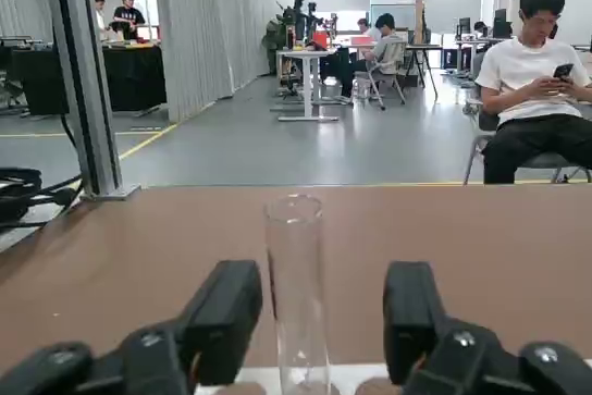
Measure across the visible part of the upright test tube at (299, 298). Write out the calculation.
Physical size ≈ 1.7 cm
Endpoints: (272, 301), (323, 296)
Apparent size = √((323 − 272)² + (301 − 296)²) = 51 px
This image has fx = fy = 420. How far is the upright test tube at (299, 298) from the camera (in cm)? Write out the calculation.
Depth = focal length × physical size / apparent size = 420 × 1.7 / 51 = 14.0 cm
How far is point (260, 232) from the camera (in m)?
0.49
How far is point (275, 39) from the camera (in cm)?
702.1
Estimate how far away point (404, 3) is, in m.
6.32
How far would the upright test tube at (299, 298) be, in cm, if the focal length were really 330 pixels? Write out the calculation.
Depth = focal length × physical size / apparent size = 330 × 1.7 / 51 = 11.0 cm
